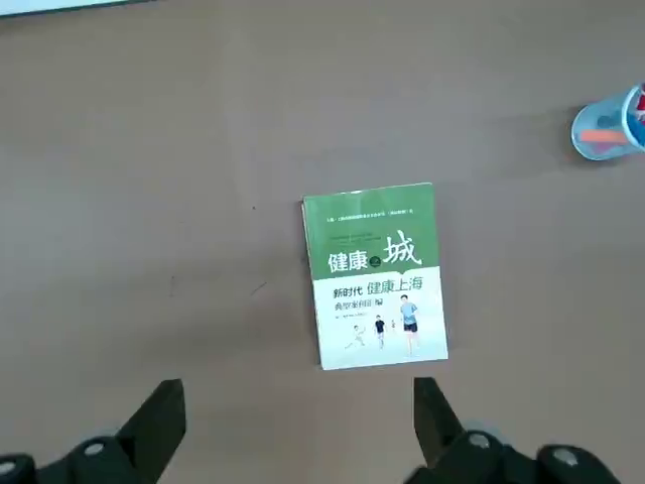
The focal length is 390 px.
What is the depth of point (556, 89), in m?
0.55
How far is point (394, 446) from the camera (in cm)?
58.7
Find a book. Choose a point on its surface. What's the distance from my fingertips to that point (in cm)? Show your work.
Where the fingertips would meet: at (302, 380), depth: about 15.6 cm
Book: at (373, 244), depth: about 52.4 cm
Forward = object depth - fingertip depth = 52.4 - 15.6 = 36.8 cm
Right of the fingertips: about 7.5 cm
Down from the fingertips: about -5.4 cm
Distance = sqrt(forward^2 + right^2 + down^2) = sqrt(36.8^2 + 7.5^2 + (-5.4)^2) = 37.9 cm
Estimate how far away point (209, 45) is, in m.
0.55
